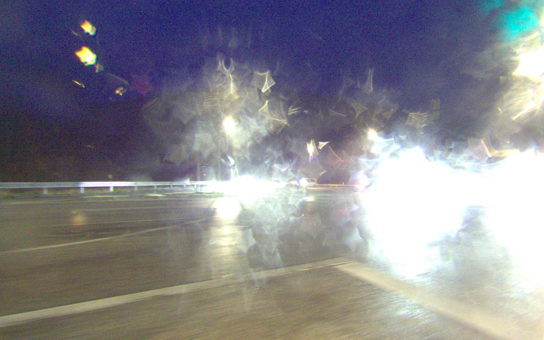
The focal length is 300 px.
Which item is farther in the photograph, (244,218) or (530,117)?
(530,117)

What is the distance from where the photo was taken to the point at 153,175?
2937 centimetres

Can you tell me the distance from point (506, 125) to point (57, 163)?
30.8m

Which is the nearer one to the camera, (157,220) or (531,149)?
(157,220)

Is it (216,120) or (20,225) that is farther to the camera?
(216,120)

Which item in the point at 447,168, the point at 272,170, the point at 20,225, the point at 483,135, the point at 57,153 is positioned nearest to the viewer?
the point at 20,225

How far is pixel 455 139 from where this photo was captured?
1712cm

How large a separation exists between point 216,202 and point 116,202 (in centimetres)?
401

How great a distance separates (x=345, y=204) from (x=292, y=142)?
11.8 meters

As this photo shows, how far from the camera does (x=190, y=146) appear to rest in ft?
60.1

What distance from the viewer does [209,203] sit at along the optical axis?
1237 centimetres

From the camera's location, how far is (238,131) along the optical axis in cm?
1812

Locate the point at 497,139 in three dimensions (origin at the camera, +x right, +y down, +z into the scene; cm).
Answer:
(1221, -158, 1584)

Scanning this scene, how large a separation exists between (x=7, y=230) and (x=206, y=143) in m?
12.6

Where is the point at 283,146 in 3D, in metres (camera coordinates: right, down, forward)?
(0.95, -1.85, 24.40)

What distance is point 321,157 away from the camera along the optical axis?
2422 cm

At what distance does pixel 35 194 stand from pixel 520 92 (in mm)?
26494

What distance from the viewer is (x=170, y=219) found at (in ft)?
27.7

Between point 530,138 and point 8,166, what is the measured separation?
30893mm

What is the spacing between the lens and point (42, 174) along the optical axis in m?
20.4

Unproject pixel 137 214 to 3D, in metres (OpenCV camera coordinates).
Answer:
(-4.11, 1.32, 9.08)

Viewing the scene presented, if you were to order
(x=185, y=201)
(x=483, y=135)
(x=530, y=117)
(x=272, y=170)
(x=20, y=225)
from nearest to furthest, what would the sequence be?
(x=20, y=225) → (x=185, y=201) → (x=530, y=117) → (x=483, y=135) → (x=272, y=170)

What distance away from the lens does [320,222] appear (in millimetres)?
8388
